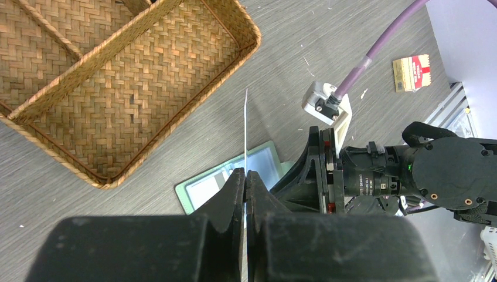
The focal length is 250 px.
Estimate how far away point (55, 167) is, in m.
0.272
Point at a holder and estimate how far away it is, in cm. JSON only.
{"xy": [202, 187], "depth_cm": 34.6}
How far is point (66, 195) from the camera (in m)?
0.277
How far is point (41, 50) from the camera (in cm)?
26.2
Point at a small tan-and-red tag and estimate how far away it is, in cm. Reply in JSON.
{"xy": [412, 71], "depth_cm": 51.7}
